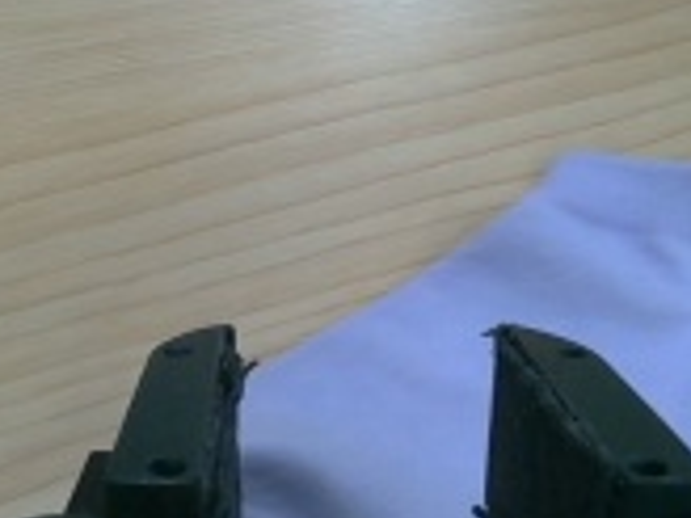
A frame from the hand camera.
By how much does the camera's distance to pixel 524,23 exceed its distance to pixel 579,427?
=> by 16.8 centimetres
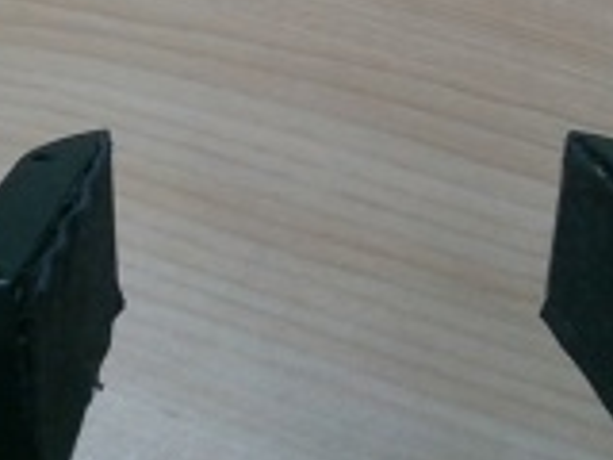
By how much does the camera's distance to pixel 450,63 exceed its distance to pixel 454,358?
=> by 3.9 centimetres
